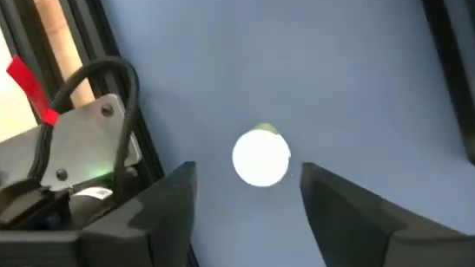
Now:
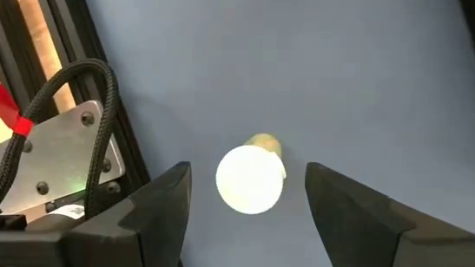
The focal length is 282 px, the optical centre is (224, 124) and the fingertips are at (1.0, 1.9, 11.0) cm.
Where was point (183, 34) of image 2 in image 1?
[192, 34]
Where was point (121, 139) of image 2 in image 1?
[137, 129]
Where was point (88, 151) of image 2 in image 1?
[108, 140]
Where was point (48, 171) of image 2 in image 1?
[68, 159]
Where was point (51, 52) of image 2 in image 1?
[69, 48]
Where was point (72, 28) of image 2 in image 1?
[92, 27]
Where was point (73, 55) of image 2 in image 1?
[92, 52]
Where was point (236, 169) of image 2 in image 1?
[248, 151]
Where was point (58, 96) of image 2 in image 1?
[77, 89]
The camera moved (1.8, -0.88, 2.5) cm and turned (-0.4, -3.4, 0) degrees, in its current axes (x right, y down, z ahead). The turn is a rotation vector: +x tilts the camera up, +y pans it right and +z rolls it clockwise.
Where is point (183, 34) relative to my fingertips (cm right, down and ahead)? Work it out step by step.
Same point in image 1: (192, 34)
Lens distortion: small
Corrected for the turn = (192, 34) rotated by (0.4, 3.4, 0) degrees = (209, 32)
Parallax in x = 209 − 183 = 26 px
Pixels from centre = 209 − 224 = -15 px
Depth = (focal length × move right − pixels from centre × move ahead) ÷ parallax = (282 × 1.8 − (-15) × 2.5) ÷ 26 = (507.6 − (-37.5)) ÷ 26 = 545.1 ÷ 26 = 21.0 cm
Right of the camera = (x − centre x) × depth ÷ focal length = (183 − 224) × 21.0 ÷ 282 = -3.1 cm
Down from the camera = (y − centre y) × depth ÷ focal length = (34 − 124) × 21.0 ÷ 282 = -6.7 cm
From the fingertips = (right, down, depth) − fingertips = (-3.1, -6.7, 21.0) − (1.0, 1.9, 11.0) = (-4.1, -8.6, 10.0) cm
Between the fingers? no
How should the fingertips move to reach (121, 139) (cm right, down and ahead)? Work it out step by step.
Same point in image 1: (137, 129)
Lens distortion: small
Corrected for the turn = (137, 129) rotated by (0.4, 3.4, 0) degrees = (155, 127)
Parallax in x = 155 − 121 = 34 px
Pixels from centre = 155 − 224 = -69 px
Depth = (focal length × move right − pixels from centre × move ahead) ÷ parallax = (282 × 1.8 − (-69) × 2.5) ÷ 34 = (507.6 − (-172.5)) ÷ 34 = 680.1 ÷ 34 = 20.0 cm
Right of the camera = (x − centre x) × depth ÷ focal length = (121 − 224) × 20.0 ÷ 282 = -7.3 cm
Down from the camera = (y − centre y) × depth ÷ focal length = (139 − 124) × 20.0 ÷ 282 = 1.1 cm
From the fingertips = (right, down, depth) − fingertips = (-7.3, 1.1, 20.0) − (1.0, 1.9, 11.0) = (-8.3, -0.8, 9.0) cm
Between the fingers? no
